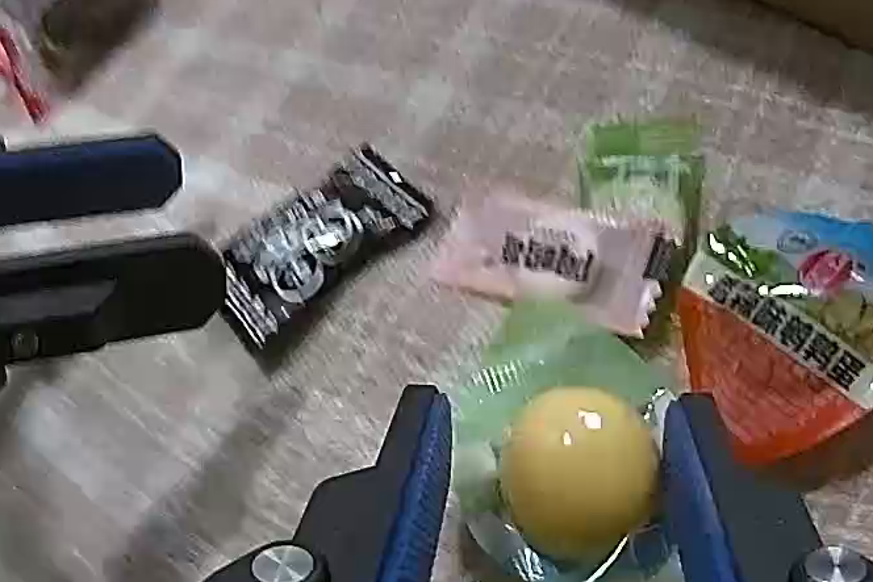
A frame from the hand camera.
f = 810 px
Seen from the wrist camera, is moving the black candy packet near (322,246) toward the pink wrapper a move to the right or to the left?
Right
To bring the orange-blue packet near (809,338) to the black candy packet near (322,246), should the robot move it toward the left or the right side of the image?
Left
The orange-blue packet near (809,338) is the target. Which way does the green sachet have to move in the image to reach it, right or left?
Right
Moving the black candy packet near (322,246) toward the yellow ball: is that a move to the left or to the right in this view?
Right
